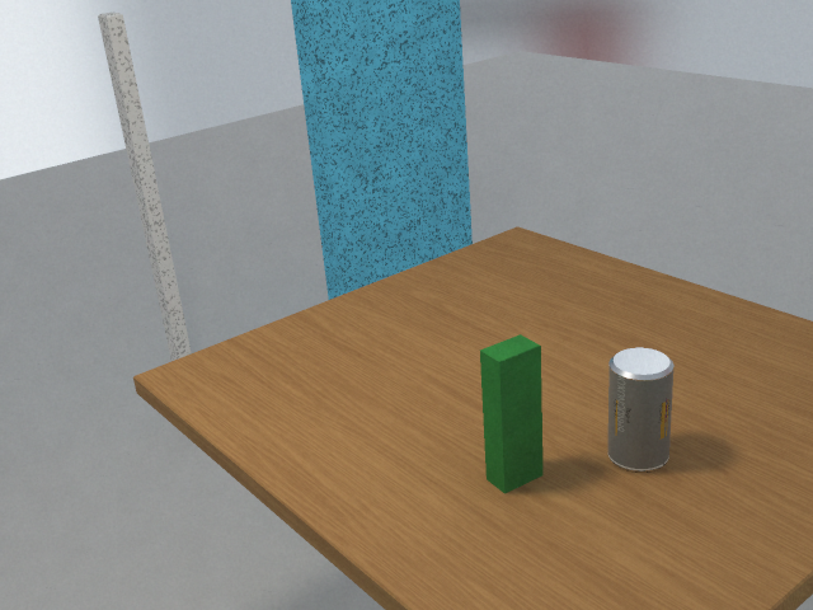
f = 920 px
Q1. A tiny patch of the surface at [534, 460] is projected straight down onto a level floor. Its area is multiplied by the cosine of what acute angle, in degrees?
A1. About 90 degrees

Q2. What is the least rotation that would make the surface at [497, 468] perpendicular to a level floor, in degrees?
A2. About 0 degrees

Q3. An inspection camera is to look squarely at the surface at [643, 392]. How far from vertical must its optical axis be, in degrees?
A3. About 90 degrees

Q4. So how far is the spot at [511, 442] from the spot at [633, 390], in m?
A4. About 0.137 m

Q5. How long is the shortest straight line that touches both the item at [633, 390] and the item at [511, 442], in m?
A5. About 0.077 m

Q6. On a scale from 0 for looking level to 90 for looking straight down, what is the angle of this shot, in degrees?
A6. About 25 degrees

